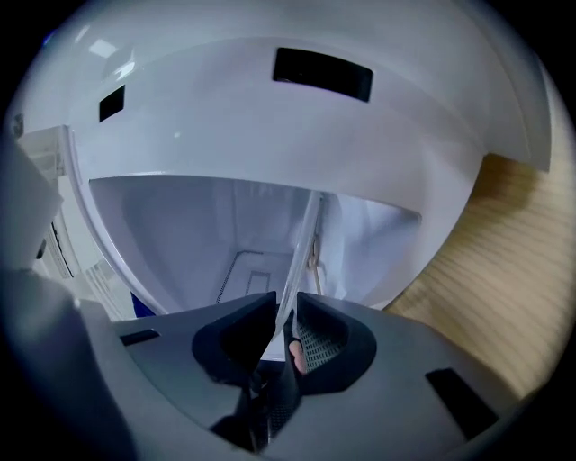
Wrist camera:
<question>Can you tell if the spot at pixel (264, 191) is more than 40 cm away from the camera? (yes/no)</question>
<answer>No.</answer>
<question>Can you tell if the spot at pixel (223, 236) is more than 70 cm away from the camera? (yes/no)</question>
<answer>No.</answer>
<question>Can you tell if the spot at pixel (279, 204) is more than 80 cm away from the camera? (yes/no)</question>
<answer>No.</answer>
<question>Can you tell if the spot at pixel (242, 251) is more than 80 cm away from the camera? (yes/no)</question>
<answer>No.</answer>
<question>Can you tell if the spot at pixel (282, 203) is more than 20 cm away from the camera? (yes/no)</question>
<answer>Yes.</answer>
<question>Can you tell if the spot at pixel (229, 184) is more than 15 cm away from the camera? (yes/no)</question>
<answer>Yes.</answer>
